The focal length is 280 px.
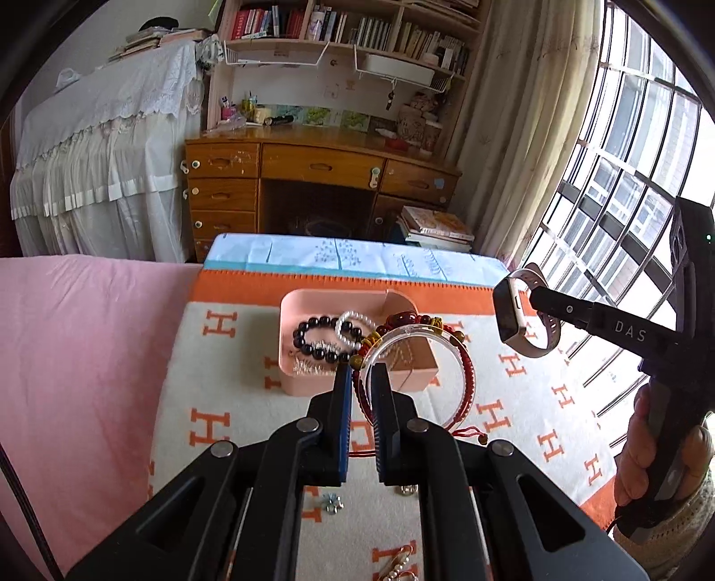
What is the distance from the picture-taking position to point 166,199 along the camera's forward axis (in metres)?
0.95

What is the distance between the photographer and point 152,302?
474mm

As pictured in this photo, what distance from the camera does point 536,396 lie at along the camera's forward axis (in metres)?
0.34

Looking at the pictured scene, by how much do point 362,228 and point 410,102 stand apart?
2.598 feet

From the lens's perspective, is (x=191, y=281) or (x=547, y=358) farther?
(x=191, y=281)

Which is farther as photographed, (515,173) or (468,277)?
(515,173)

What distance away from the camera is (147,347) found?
15.94 inches

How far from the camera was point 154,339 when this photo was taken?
0.42 meters

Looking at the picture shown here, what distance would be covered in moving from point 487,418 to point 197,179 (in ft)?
4.07

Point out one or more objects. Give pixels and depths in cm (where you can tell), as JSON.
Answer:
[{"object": "red cord bracelet", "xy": [447, 385]}, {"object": "blanket", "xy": [224, 371], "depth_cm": 29.0}, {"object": "pink tray", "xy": [291, 349], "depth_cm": 32.4}, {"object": "black bead bracelet", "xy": [320, 340]}, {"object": "pearl strand", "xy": [353, 329]}, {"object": "clear bangle", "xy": [405, 371]}]

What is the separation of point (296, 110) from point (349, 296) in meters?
1.37

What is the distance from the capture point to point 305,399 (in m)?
0.29

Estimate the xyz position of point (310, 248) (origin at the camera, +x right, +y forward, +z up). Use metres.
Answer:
(-0.084, 0.500, 0.102)

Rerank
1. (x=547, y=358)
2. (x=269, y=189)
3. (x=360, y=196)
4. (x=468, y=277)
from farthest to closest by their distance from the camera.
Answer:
(x=360, y=196) → (x=269, y=189) → (x=468, y=277) → (x=547, y=358)

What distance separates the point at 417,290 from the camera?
1.526 ft

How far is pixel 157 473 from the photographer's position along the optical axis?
183 millimetres

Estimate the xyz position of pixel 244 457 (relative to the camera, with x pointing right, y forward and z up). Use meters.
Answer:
(-0.031, 0.063, -0.043)

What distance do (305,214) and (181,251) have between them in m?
0.70
